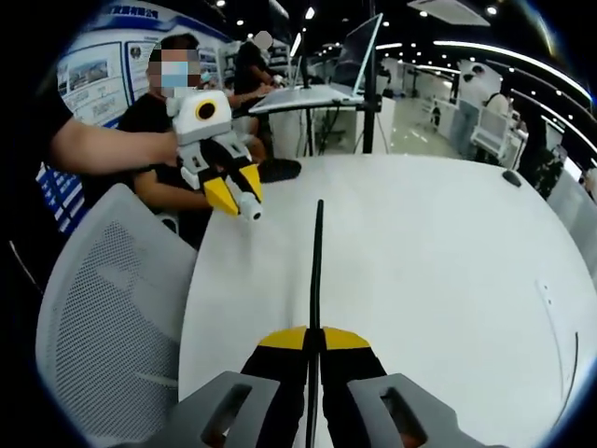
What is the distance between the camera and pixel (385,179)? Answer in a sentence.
Pixel (385,179) sits about 382 mm away.

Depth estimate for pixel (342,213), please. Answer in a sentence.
The depth is 313 mm.

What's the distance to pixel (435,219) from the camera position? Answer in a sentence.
That's 290 mm.

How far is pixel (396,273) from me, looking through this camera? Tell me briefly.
About 228 mm.

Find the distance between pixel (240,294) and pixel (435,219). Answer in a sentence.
They're about 325 mm apart.

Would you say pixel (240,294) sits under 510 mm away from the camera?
Yes

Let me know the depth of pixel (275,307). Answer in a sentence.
It's roughly 208 mm from the lens.

